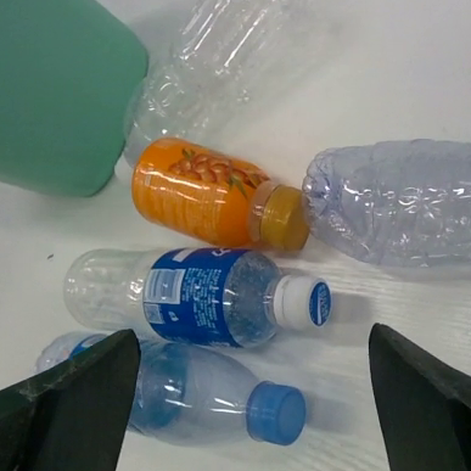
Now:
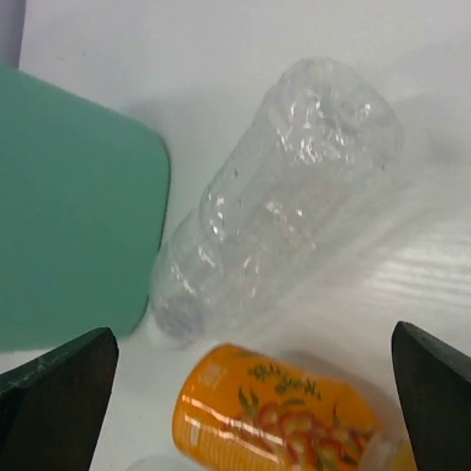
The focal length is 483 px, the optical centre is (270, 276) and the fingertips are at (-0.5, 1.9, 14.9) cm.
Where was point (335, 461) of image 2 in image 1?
[241, 182]
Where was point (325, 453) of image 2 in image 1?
[235, 176]
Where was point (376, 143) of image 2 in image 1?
out of view
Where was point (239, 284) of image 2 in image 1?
[192, 99]
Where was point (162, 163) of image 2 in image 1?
[142, 60]
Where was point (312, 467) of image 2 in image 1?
[225, 183]
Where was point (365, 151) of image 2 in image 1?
out of view
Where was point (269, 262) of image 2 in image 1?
[215, 81]
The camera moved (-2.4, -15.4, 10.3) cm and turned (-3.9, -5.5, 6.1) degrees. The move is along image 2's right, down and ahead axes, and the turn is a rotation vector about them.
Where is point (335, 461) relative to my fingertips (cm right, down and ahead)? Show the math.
In image 1: (241, 182)
Lens distortion: small
Corrected for the turn = (241, 182) rotated by (3.9, 5.5, -6.1) degrees = (276, 149)
Parallax in y = 149 - 461 = -312 px
Pixels from centre = 149 - 276 = -127 px
Depth = (focal length * move down - pixels from centre * move ahead) / parallax = (483 * (-15.4) - (-127) * 10.3) / (-312) = (-7438.2 - (-1308.1)) / (-312) = -6130.1 / (-312) = 19.6 cm
Right of the camera = (x - centre x) * depth / focal length = (335 - 270) * 19.6 / 483 = 2.6 cm
Down from the camera = (y - centre y) * depth / focal length = (461 - 276) * 19.6 / 483 = 7.5 cm
Offset = (right, down, depth) - fingertips = (2.6, 7.5, 19.6) - (-0.5, 1.9, 14.9) = (3.1, 5.6, 4.7) cm
Between the fingers? no
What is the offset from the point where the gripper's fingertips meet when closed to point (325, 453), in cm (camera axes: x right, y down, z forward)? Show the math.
In image 1: (235, 176)
Lens distortion: small
Corrected for the turn = (235, 176) rotated by (3.9, 5.5, -6.1) degrees = (269, 144)
Parallax in y = 144 - 453 = -309 px
Pixels from centre = 144 - 276 = -132 px
Depth = (focal length * move down - pixels from centre * move ahead) / parallax = (483 * (-15.4) - (-132) * 10.3) / (-309) = (-7438.2 - (-1359.6)) / (-309) = -6078.6 / (-309) = 19.7 cm
Right of the camera = (x - centre x) * depth / focal length = (325 - 270) * 19.7 / 483 = 2.2 cm
Down from the camera = (y - centre y) * depth / focal length = (453 - 276) * 19.7 / 483 = 7.2 cm
Offset = (right, down, depth) - fingertips = (2.2, 7.2, 19.7) - (-0.5, 1.9, 14.9) = (2.7, 5.3, 4.8) cm
Between the fingers? no
